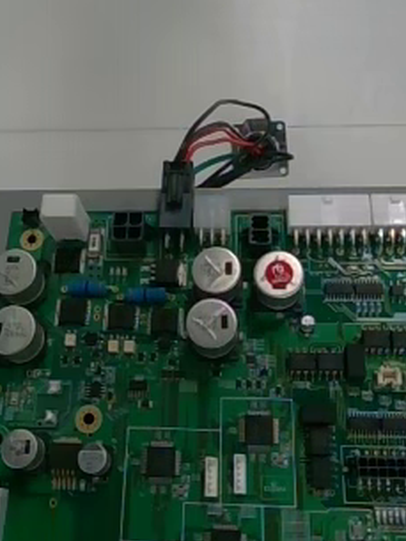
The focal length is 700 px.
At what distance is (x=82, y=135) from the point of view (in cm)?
47.1

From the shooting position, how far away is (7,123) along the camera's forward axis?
1.573 feet

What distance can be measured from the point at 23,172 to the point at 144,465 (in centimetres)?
26.7

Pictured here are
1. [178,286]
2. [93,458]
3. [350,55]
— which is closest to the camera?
[93,458]

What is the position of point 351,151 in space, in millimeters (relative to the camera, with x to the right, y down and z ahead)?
(96, -77, 450)

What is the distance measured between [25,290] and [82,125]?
0.777 feet

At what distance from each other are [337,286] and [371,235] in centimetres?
2.4

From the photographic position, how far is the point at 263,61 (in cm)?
48.5

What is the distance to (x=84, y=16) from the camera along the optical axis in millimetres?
514

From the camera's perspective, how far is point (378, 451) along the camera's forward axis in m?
0.251

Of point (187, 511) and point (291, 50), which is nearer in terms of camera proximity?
point (187, 511)

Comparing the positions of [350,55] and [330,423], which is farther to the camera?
[350,55]

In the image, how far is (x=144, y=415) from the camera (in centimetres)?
26.1

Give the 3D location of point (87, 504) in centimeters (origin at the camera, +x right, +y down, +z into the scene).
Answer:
(-4.0, 8.0, 25.2)

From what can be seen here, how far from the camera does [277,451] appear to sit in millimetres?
254

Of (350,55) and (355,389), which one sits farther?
(350,55)

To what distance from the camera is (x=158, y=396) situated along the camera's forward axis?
0.263 m

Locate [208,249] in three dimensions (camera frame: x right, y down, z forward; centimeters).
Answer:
(0.2, -0.8, 26.1)

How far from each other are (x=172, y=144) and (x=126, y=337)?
22.2 centimetres

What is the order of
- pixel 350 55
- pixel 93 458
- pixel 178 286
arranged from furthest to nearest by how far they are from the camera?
pixel 350 55 > pixel 178 286 > pixel 93 458

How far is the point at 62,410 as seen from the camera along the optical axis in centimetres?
26.3

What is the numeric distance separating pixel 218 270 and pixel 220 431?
0.057 metres

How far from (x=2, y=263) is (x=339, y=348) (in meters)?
0.130
